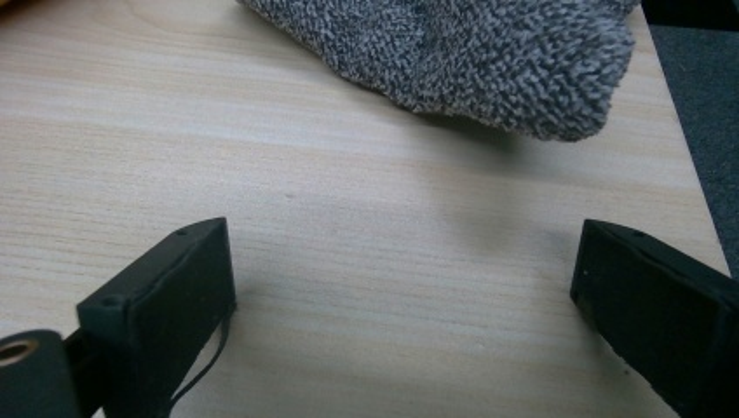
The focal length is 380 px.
Q: Are the camera and pixel (185, 26) separated by more than 20 cm?
A: No
Q: Straight-line distance, pixel (379, 182) to pixel (108, 129)? I need it in centimeters. Number only.
A: 9.3
Q: Work out how far pixel (345, 166) is from the camera's viewpoint. I need it in centimeters. Number only.
A: 11.9
Q: i need the depth for pixel (537, 173)
I need it in centimeters. Number only.
A: 12.0
